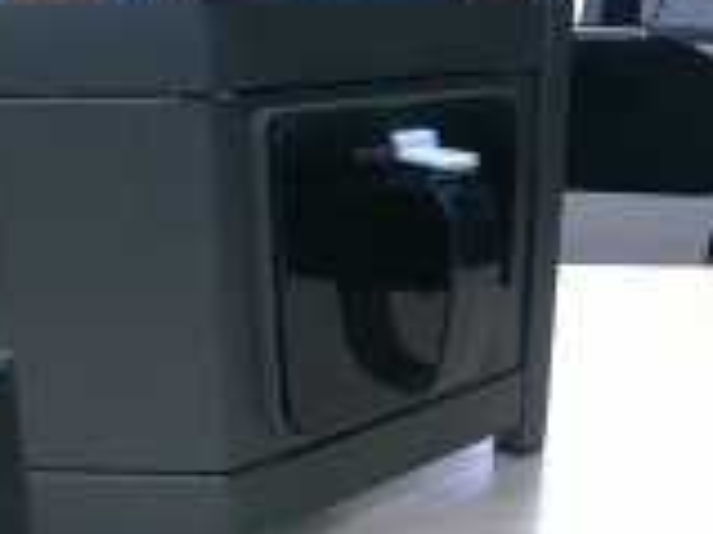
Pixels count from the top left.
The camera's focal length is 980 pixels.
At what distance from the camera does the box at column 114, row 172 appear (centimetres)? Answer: 17.7
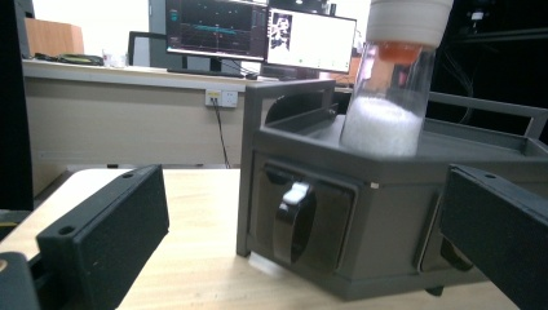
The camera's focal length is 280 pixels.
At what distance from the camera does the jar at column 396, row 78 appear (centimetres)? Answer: 21.8
